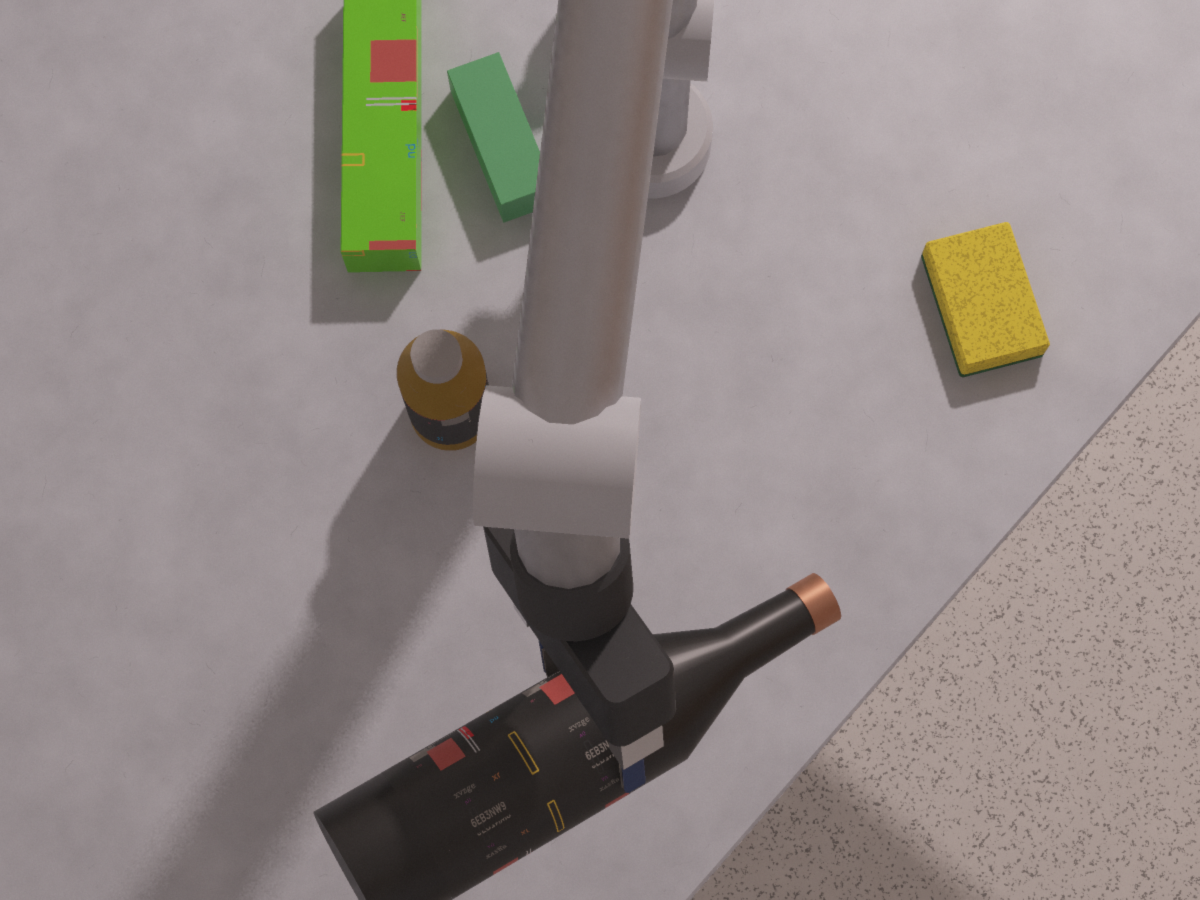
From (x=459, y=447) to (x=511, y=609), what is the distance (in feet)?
0.364

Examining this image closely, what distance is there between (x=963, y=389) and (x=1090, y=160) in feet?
0.606

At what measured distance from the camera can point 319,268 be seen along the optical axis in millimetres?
1428

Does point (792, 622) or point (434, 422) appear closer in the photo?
point (792, 622)

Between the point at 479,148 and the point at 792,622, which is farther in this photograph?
the point at 479,148

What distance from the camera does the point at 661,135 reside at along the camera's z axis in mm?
1377

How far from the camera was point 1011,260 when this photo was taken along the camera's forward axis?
55.11 inches

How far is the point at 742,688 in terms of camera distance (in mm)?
1353

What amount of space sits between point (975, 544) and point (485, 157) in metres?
0.406

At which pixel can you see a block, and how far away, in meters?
(497, 133), 1.416 meters

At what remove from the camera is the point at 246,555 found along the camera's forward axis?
1378 mm

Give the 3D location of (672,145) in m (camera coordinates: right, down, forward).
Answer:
(0.047, -0.199, 1.402)

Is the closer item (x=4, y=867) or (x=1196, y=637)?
(x=4, y=867)

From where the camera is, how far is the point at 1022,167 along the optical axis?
1.442 m

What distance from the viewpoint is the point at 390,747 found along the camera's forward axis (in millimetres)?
1346

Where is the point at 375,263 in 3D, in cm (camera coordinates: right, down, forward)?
(-14.7, -12.2, 141.0)

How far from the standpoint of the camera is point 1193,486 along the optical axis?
2.142m

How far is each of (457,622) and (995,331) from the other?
393mm
